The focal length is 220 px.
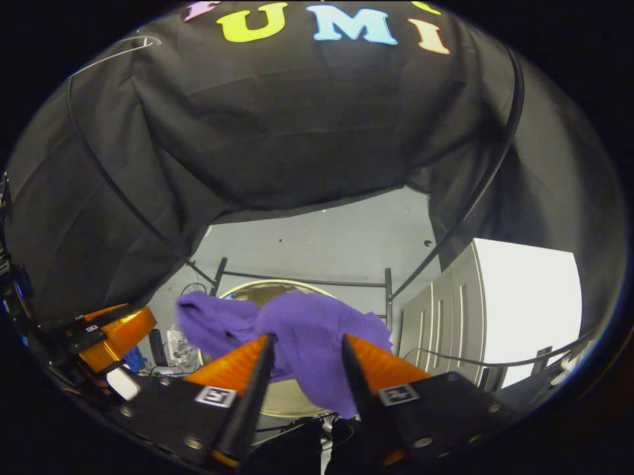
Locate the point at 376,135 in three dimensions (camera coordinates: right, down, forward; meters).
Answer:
(0.303, -0.579, 0.914)

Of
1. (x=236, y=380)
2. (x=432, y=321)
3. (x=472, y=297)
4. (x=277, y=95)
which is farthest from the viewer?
(x=277, y=95)

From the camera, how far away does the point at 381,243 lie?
1101 mm

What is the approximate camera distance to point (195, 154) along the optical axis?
83.6 centimetres

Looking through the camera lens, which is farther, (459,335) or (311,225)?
(311,225)

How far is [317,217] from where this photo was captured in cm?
126.6

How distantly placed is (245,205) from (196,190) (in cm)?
32.2

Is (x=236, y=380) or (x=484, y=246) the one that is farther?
(x=484, y=246)

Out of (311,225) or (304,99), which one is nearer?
(304,99)

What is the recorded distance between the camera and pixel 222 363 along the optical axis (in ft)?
0.292

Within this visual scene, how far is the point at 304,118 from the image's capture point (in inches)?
31.33

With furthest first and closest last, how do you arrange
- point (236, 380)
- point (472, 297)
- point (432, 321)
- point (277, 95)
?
point (277, 95) → point (432, 321) → point (472, 297) → point (236, 380)

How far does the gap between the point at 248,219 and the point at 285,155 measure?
553mm

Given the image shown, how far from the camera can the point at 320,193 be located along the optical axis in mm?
1253

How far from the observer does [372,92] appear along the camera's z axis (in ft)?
2.264

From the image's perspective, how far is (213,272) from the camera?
1.093 metres

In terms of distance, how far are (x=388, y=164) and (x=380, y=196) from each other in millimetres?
263

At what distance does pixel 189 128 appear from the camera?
714 mm

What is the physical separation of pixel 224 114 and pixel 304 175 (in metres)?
0.557

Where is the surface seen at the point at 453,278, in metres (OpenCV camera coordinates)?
(0.329, 0.109, 0.422)

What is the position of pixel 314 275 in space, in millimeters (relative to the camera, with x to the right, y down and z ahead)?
(-11, 215, 1036)

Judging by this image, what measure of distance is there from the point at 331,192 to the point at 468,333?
1.116 m

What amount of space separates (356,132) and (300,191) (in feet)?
1.662
